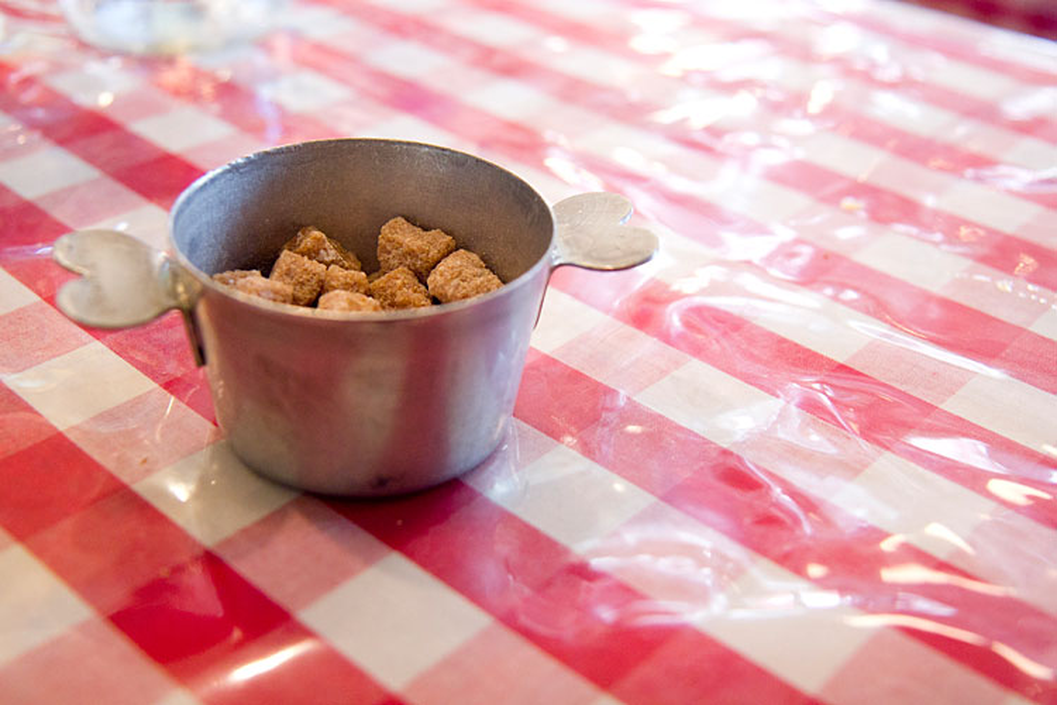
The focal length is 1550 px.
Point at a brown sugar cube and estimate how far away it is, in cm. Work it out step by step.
Position in the image: (322, 248)
Endpoints: (293, 238), (360, 265)
Span in the image = sqrt((360 - 293)^2 + (265 - 238)^2) = 72 px
True span ≈ 1.7 cm
Depth = focal length * true span / span in the image = 1550 * 1.7 / 72 = 36.6 cm
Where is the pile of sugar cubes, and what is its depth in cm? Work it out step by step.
Position in the image: (379, 291)
Endpoints: (213, 277), (486, 268)
Span in the image = sqrt((486 - 213)^2 + (277 - 268)^2) = 273 px
True span ≈ 6.2 cm
Depth = focal length * true span / span in the image = 1550 * 6.2 / 273 = 35.2 cm
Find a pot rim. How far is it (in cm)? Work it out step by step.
Position in the image: (353, 315)
Endpoints: (169, 233), (553, 258)
Span in the image = sqrt((553 - 169)^2 + (258 - 233)^2) = 385 px
True span ≈ 7.5 cm
Depth = focal length * true span / span in the image = 1550 * 7.5 / 385 = 30.2 cm
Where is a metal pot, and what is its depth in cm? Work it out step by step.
Position in the image: (354, 360)
Endpoints: (66, 313), (654, 250)
Span in the image = sqrt((654 - 66)^2 + (313 - 250)^2) = 591 px
True span ≈ 12.3 cm
Depth = focal length * true span / span in the image = 1550 * 12.3 / 591 = 32.3 cm
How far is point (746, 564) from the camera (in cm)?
32.0
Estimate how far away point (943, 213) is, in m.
0.458
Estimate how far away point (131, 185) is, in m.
0.452
